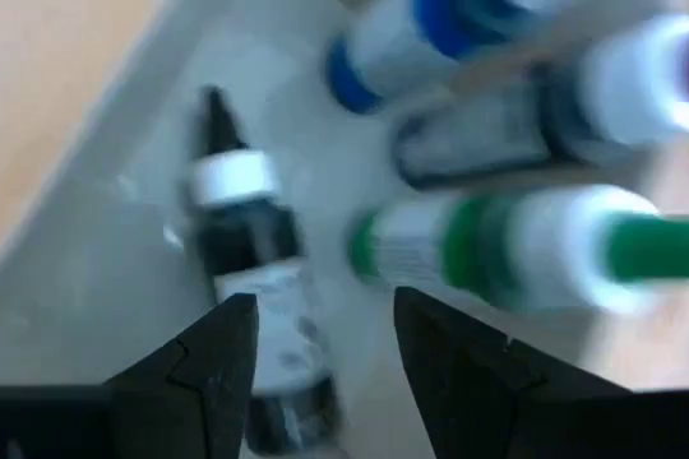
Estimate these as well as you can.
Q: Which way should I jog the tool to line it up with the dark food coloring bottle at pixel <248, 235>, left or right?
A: Left
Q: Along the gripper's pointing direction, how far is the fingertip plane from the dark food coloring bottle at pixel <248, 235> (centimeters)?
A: 2.3 centimeters
